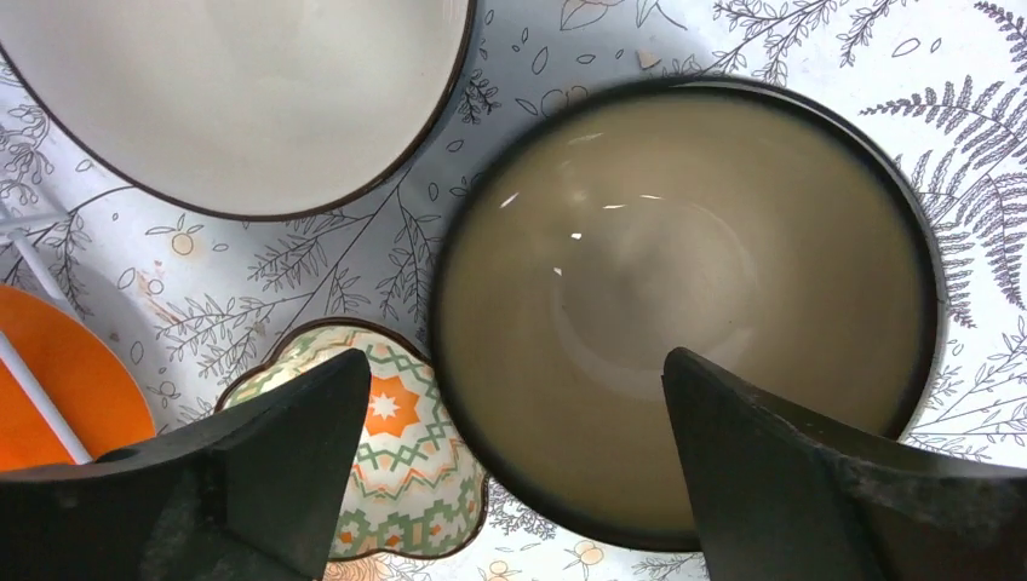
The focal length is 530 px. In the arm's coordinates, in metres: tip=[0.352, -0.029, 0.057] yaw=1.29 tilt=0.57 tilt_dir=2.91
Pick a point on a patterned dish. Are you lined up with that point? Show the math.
Patterned dish: at (416, 444)
Spot straight below the gripper: (521, 308)
Offset right in the image ≈ -0.043 m
Offset up in the image ≈ -0.060 m
Image right, in the arm's axes = (cos(yaw), sin(yaw)) = (cos(1.29), sin(1.29)) = (0.277, 0.961)
Image up, in the arm's axes = (-sin(yaw), cos(yaw)) = (-0.961, 0.277)
Move = offset right · image right + offset up · image up = -0.043 · (0.277, 0.961) + (-0.060) · (-0.961, 0.277) = (0.046, -0.058) m
New position = tip + move = (0.352, -0.029) + (0.046, -0.058) = (0.398, -0.087) m
Distance to move = √(0.046² + (-0.058)²) = 0.074 m
Lined up (within 0.02 m)? 0.074 ≥ 0.02, so no
